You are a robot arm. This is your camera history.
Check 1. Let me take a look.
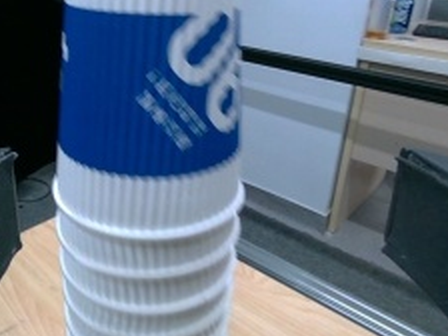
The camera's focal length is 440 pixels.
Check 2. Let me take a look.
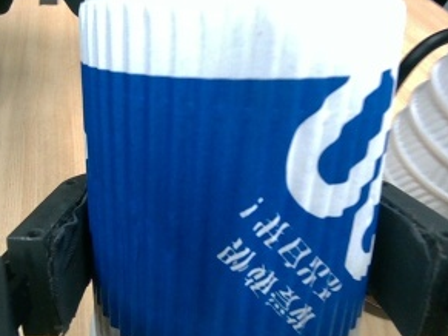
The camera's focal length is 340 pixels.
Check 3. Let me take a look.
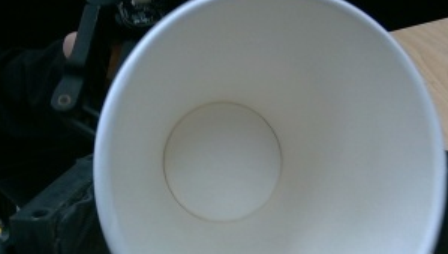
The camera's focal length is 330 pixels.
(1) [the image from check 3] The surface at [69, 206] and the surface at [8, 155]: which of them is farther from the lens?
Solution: The surface at [8, 155].
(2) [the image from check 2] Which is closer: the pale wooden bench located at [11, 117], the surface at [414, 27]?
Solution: The pale wooden bench located at [11, 117].
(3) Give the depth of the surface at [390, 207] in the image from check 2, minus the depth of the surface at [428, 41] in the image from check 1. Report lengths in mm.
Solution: -1375 mm.
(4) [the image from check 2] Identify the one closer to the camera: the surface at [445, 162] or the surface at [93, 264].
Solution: The surface at [93, 264].
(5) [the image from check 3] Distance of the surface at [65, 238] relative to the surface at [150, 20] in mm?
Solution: 122 mm.
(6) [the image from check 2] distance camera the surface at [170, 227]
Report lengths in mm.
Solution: 55 mm.
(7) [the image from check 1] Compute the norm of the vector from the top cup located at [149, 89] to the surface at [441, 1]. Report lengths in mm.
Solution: 2049 mm.
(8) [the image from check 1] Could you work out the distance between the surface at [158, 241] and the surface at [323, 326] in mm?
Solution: 425 mm.
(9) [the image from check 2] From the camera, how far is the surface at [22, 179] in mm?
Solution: 223 mm.
